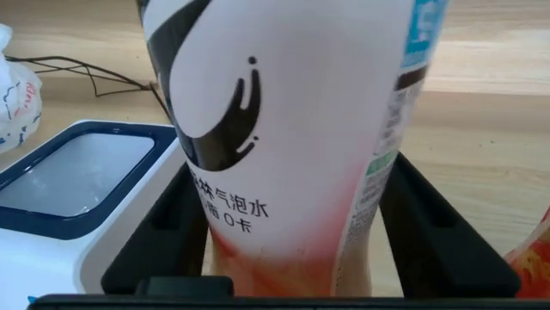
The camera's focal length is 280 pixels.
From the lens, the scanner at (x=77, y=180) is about 15cm away.
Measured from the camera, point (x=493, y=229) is 19cm away.
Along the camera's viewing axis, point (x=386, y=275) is 17cm out.
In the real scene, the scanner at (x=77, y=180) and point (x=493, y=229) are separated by 26cm, point to point.
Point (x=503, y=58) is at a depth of 36cm.
